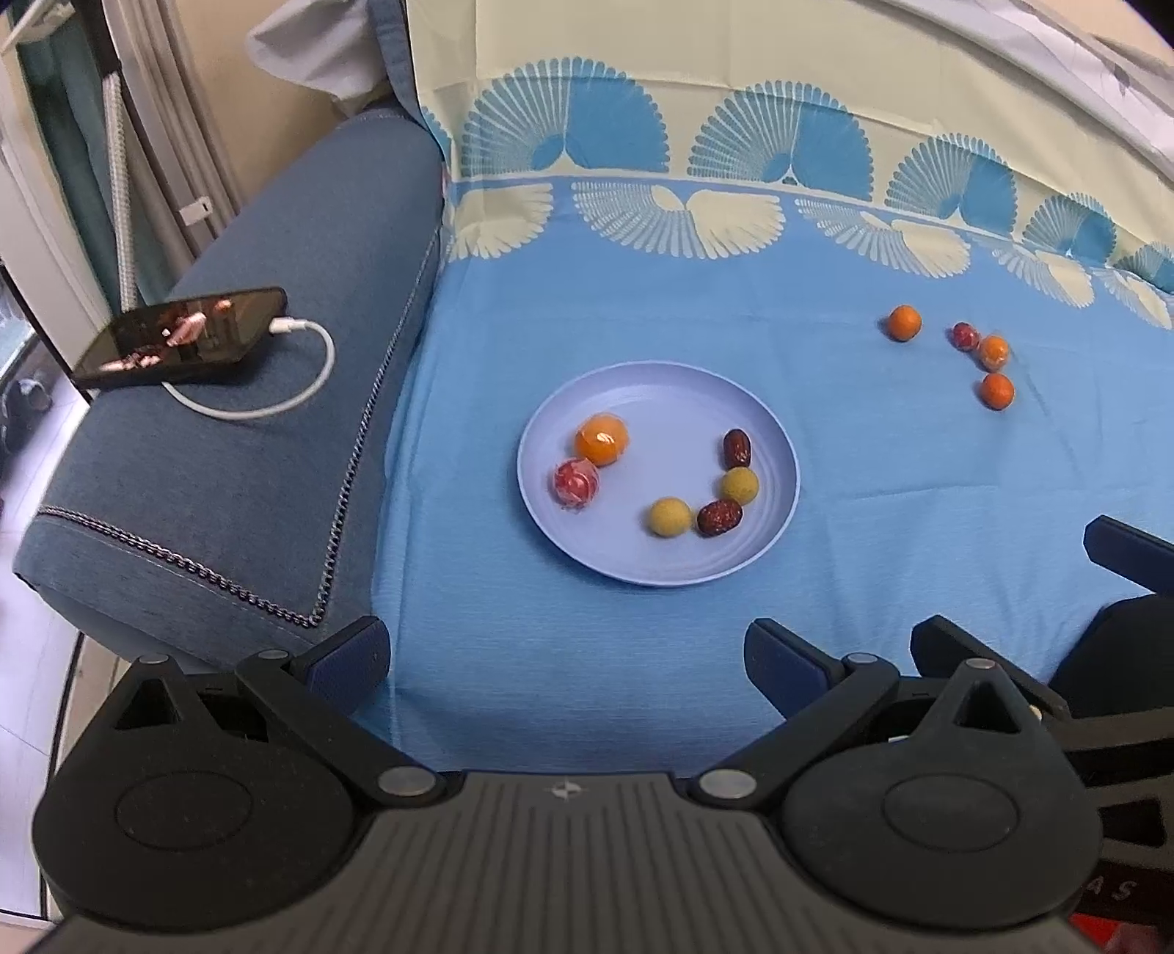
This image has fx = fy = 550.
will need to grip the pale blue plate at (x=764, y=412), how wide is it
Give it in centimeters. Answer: 19.9 centimeters
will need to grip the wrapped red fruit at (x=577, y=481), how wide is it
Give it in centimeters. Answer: 3.2 centimeters
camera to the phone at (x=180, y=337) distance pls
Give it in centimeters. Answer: 26.7 centimeters
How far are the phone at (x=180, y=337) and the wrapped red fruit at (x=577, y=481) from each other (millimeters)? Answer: 281 millimeters
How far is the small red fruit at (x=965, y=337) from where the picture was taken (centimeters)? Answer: 45.7 centimeters
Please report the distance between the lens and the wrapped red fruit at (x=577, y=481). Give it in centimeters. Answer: 36.7 centimeters
